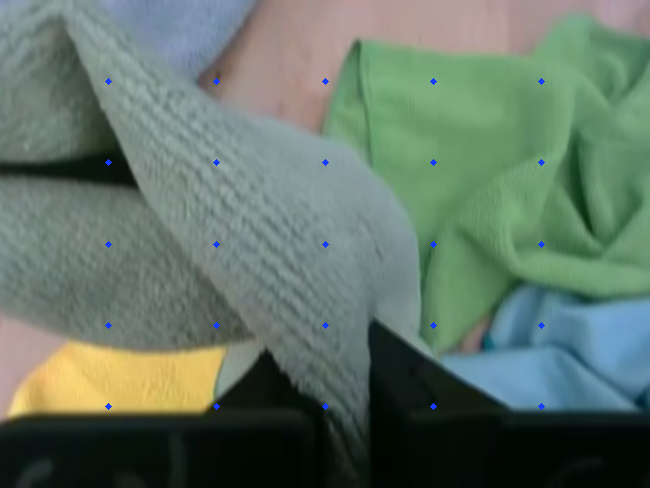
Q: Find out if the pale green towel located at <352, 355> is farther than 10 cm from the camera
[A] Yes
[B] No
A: B
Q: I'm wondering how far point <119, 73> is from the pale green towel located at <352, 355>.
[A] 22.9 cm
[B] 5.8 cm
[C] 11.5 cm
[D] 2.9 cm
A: B
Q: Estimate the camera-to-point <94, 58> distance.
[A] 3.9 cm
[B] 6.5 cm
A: B
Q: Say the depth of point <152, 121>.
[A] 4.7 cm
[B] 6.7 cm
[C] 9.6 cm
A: B
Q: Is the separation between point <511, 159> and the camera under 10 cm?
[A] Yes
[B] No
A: B
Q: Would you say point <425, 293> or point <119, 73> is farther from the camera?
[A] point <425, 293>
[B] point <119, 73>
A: A
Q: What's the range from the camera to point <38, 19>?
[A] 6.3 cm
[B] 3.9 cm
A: A
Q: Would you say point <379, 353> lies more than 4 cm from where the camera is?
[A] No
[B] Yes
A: B
